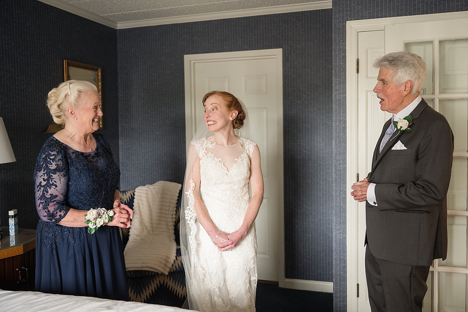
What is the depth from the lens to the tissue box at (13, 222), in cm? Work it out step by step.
Edge pixels: (12, 209), (14, 234)
True size parallel to the image plane ≈ 17.6 cm
Apparent size = √((14 − 12)² + (234 − 209)²) = 25 px
Focal length ≈ 360 px
Depth = focal length × true size ÷ apparent size = 360 × 17.6 ÷ 25 = 253.4 cm
